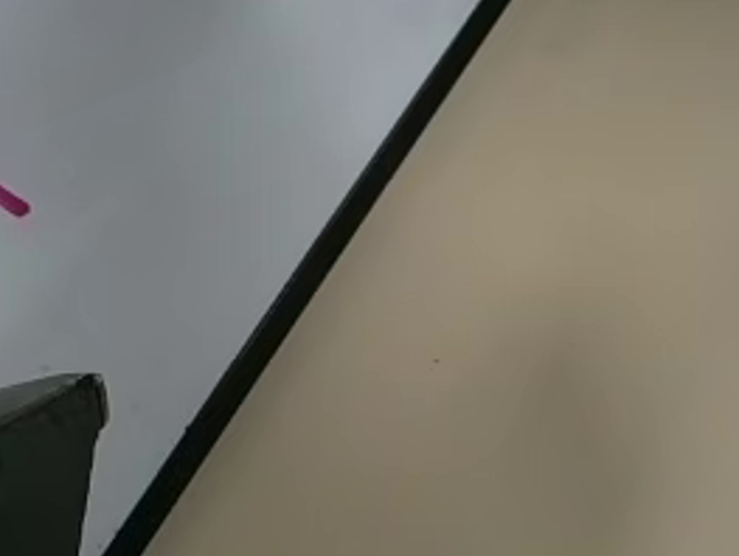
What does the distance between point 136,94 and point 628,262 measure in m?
0.080

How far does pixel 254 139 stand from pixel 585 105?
0.057 metres

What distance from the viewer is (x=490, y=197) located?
0.183m

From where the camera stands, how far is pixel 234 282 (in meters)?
0.170

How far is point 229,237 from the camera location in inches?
6.70

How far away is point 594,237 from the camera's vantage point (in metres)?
0.177

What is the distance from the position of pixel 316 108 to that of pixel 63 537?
102 mm

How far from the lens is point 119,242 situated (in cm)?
16.2

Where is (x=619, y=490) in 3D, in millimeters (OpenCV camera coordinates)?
(36, 30, 157)

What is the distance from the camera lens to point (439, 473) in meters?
0.162

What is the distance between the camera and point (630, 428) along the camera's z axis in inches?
6.36

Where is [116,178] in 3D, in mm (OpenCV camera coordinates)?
(-37, -14, 163)

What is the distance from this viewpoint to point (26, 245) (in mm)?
156

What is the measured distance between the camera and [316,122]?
0.586 ft

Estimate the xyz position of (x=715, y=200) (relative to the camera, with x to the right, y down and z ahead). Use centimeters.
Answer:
(5.6, -1.2, 17.9)

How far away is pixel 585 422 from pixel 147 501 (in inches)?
2.56
